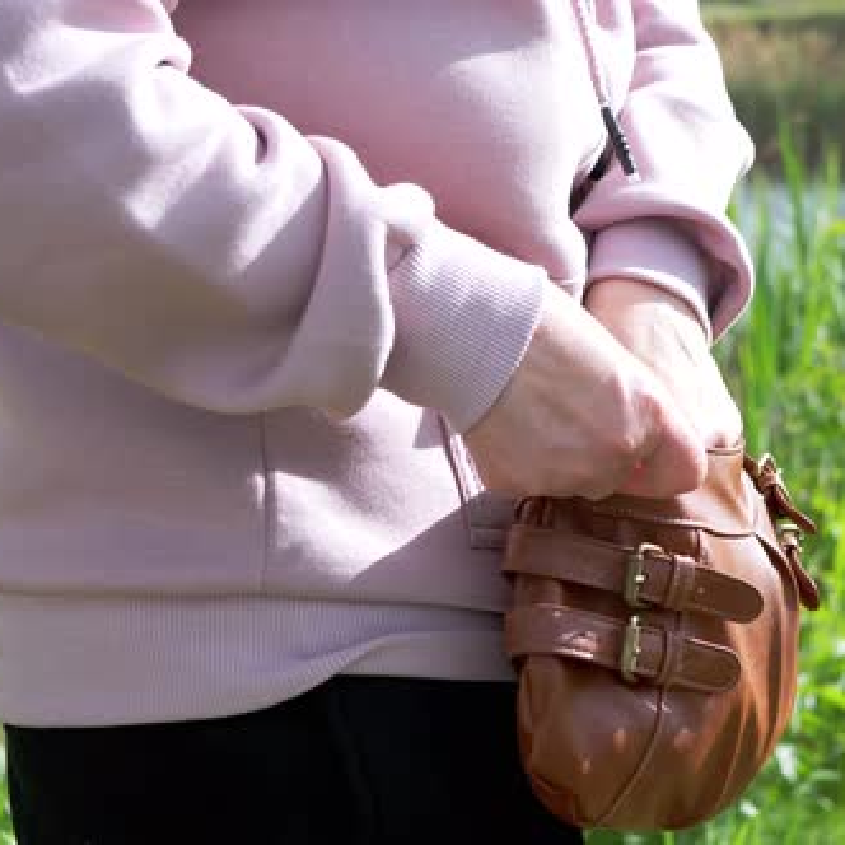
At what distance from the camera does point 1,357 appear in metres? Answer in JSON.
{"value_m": 1.61}
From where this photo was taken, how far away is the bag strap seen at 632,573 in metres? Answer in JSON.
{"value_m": 1.62}
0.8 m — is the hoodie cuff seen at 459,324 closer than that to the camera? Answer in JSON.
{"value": false}
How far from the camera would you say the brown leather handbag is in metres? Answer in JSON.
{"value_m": 1.62}
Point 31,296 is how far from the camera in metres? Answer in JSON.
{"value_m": 1.50}
